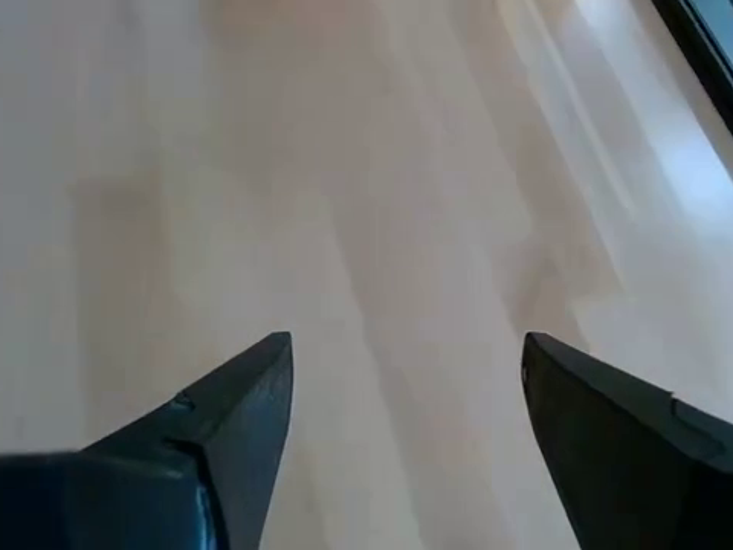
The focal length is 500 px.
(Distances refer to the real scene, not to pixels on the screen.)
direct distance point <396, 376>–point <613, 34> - 39cm
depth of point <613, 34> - 45cm
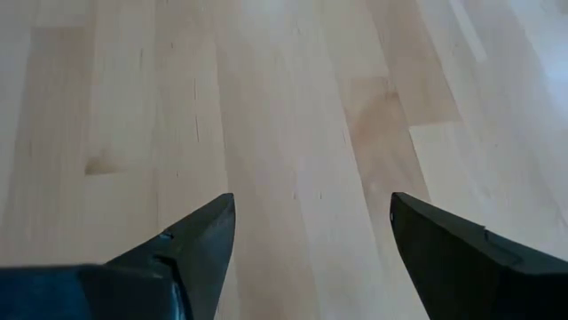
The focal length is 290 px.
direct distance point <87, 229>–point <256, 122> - 13cm
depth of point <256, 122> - 22cm
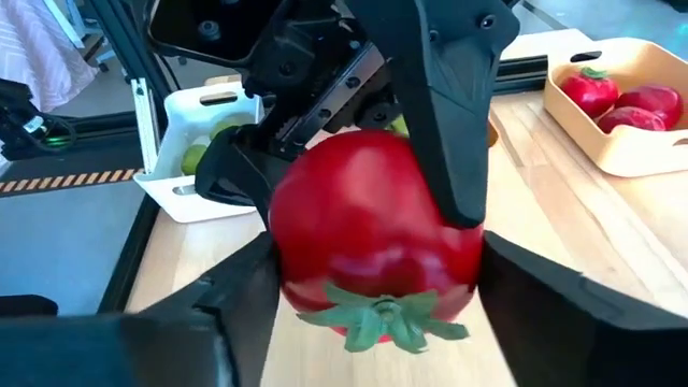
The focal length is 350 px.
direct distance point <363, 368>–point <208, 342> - 27cm
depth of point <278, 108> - 16cm
